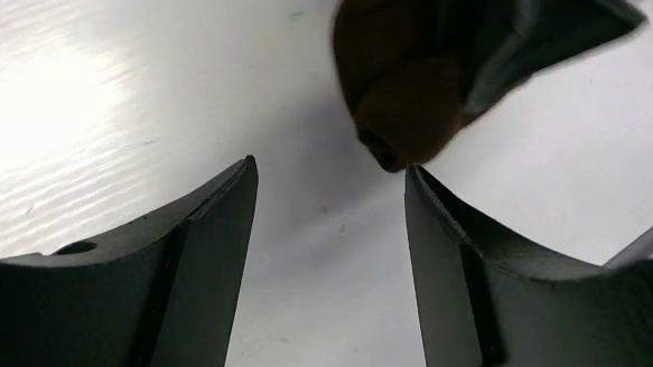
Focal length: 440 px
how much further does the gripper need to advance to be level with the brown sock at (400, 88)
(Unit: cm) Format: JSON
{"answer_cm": 5.0}
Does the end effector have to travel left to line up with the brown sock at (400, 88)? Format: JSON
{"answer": false}
